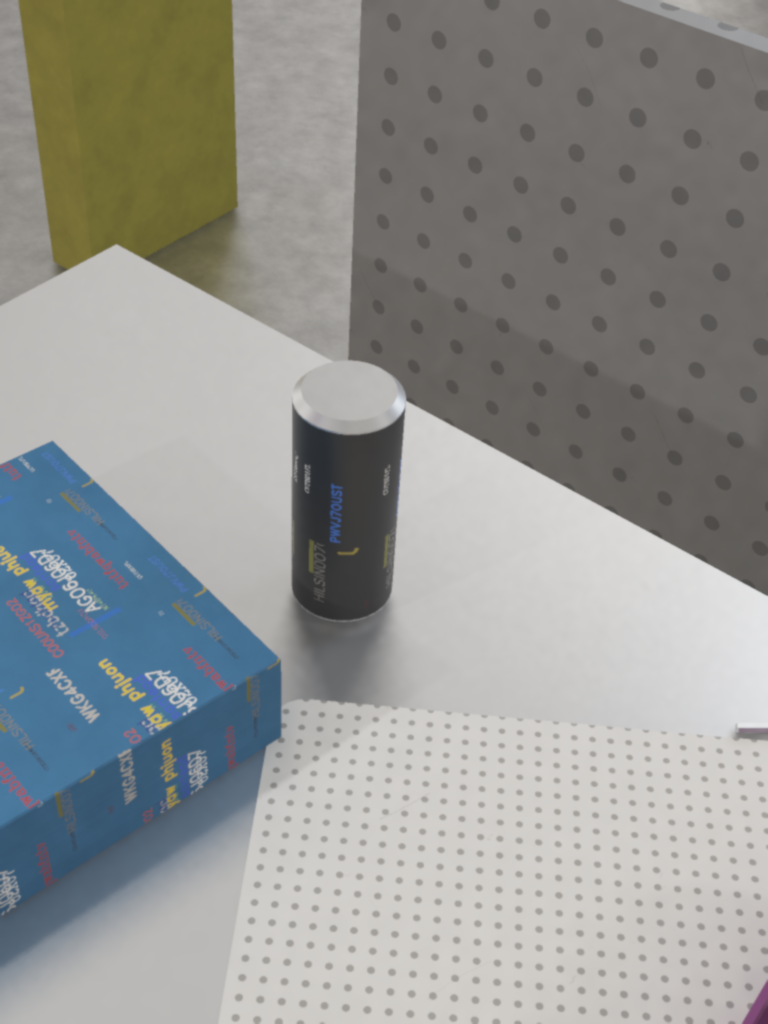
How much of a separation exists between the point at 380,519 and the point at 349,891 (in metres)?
0.176

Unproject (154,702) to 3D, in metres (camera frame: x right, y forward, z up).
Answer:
(-0.099, 0.601, -0.082)

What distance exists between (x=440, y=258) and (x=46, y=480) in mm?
547

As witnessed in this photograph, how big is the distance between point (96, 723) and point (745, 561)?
67.2 cm

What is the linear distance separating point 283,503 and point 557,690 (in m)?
0.193

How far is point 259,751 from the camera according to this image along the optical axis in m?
0.656

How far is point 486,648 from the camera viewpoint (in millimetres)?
710

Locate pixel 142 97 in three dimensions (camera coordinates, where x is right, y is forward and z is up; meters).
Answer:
(-0.420, 2.417, 0.721)

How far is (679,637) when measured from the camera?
2.367 feet

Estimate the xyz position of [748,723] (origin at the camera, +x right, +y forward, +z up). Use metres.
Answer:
(0.177, 0.676, -0.103)

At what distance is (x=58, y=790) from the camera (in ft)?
1.855

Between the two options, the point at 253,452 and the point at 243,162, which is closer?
the point at 253,452

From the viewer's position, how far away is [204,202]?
267.8cm

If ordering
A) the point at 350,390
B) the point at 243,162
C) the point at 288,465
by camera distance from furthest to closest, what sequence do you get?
the point at 243,162, the point at 288,465, the point at 350,390

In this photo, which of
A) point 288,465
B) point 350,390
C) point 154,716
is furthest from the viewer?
point 288,465

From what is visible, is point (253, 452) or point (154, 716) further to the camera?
point (253, 452)

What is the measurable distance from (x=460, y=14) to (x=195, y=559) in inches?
19.82

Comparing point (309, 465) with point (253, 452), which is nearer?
point (309, 465)

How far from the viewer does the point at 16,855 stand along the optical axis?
56.9 centimetres

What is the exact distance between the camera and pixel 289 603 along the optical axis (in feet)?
2.382

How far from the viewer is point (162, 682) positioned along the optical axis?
609 millimetres

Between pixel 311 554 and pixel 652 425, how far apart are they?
19.60 inches

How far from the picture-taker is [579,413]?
115.3 centimetres
